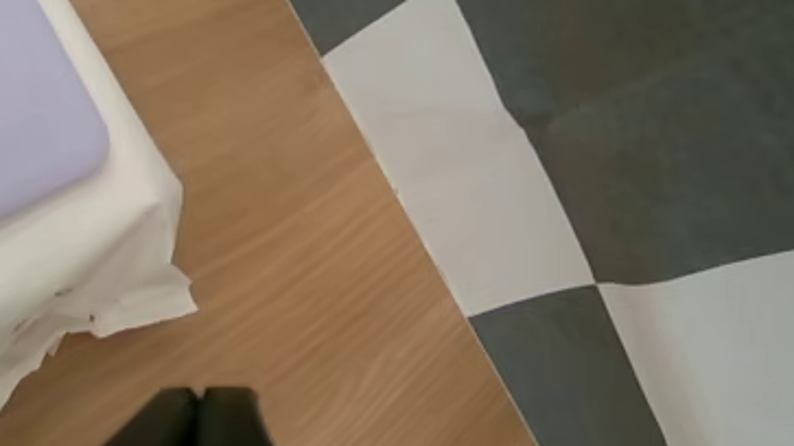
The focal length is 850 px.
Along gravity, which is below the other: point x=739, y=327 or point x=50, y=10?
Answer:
point x=50, y=10
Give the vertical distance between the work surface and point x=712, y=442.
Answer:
113 millimetres
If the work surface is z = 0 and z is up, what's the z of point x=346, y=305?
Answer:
0 millimetres
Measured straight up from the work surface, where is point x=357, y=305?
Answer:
0 millimetres
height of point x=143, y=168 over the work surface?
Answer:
68 millimetres
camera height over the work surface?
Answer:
326 millimetres
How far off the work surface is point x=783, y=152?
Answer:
201 millimetres
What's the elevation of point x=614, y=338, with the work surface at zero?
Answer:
85 millimetres
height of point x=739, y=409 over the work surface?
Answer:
134 millimetres
